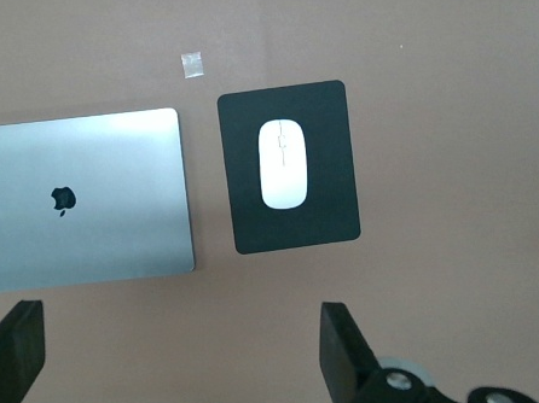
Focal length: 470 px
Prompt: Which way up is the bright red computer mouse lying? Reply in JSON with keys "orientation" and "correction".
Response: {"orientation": "top side up", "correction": "the mouse is white, not red"}

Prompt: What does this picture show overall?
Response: A closed silver laptop and a white mouse on a dark mouse pad lie on a brownish surface, with a small pale scrap above them and black gripper parts along the bottom edge.

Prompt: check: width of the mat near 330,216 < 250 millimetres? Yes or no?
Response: yes

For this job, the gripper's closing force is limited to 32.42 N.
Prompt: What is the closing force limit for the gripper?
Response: 32.42 N

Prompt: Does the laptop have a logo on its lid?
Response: Yes, an apple logo.

